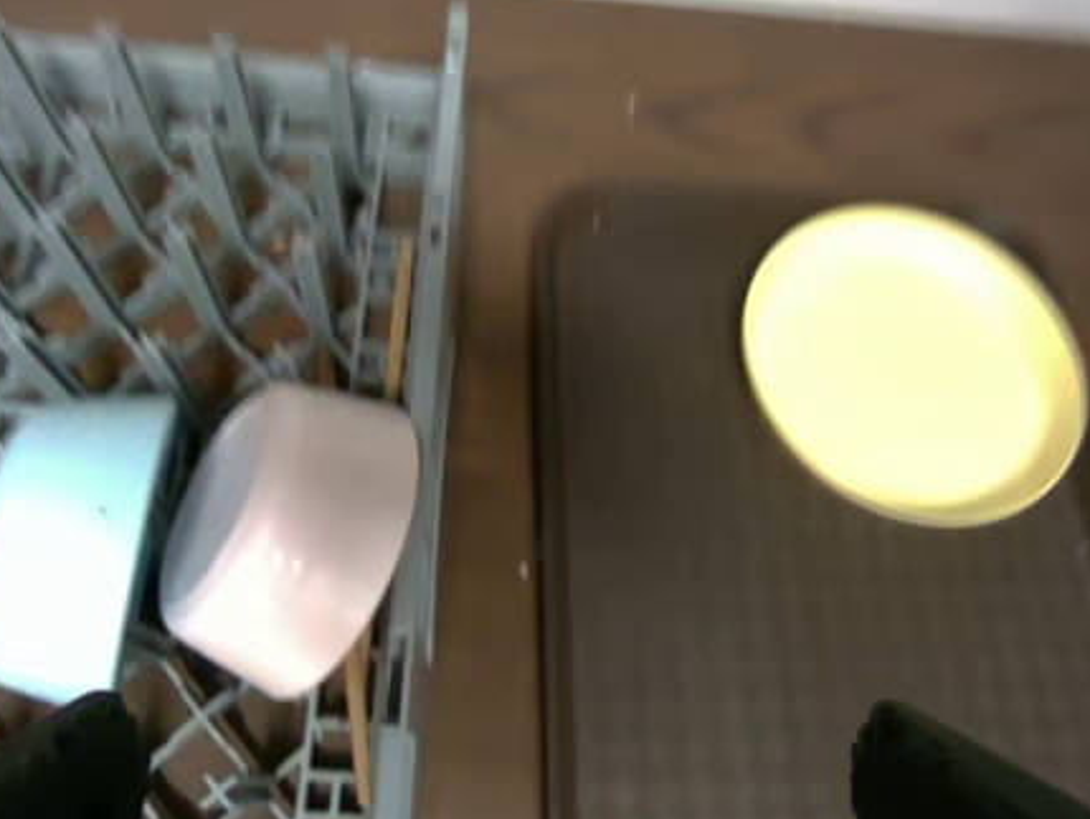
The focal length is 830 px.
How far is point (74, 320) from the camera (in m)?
0.410
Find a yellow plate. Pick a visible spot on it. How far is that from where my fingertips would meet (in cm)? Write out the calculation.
Where the fingertips would meet: at (490, 741), depth ≈ 9.5 cm
Yellow plate: at (911, 346), depth ≈ 45.3 cm
Forward = object depth - fingertip depth = 45.3 - 9.5 = 35.8 cm
Right of the fingertips ≈ 22.9 cm
Down from the fingertips ≈ -9.1 cm
Total distance = sqrt(forward^2 + right^2 + down^2) = sqrt(35.8^2 + 22.9^2 + (-9.1)^2) = 43.5 cm
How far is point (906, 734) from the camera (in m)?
0.086
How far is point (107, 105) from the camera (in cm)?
45.8
